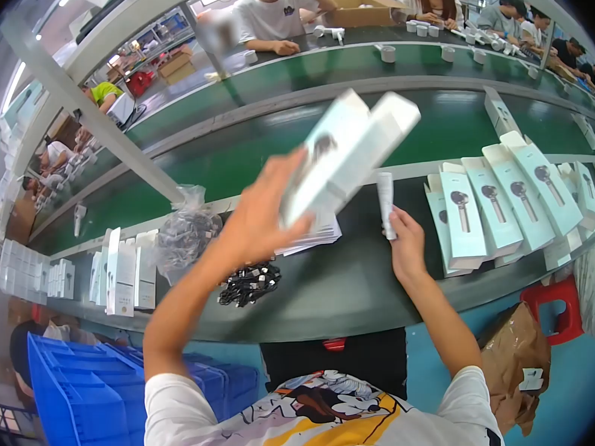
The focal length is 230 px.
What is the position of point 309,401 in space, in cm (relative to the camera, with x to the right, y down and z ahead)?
(2.1, 27.8, 28.2)

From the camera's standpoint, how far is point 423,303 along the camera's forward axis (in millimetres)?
322

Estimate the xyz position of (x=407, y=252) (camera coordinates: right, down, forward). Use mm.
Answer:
(178, 46, 342)

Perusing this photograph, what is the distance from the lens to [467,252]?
275 mm

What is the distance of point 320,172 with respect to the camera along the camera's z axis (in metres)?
0.255

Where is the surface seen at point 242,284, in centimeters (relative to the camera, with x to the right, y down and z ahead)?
(-11.0, 12.5, 44.8)

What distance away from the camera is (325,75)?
1.222 m

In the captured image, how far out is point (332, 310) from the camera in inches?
16.74

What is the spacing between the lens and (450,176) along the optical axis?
34.1 cm

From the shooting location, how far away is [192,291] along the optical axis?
256 millimetres

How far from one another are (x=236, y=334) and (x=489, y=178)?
1.938 feet

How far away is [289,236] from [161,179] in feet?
1.096

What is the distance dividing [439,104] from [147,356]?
3.084ft

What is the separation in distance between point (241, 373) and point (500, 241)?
4.222 ft

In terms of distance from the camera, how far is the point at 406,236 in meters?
0.360

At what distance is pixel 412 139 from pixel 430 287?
1.424 feet

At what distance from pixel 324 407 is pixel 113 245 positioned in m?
0.612

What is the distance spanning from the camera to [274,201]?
25.3cm
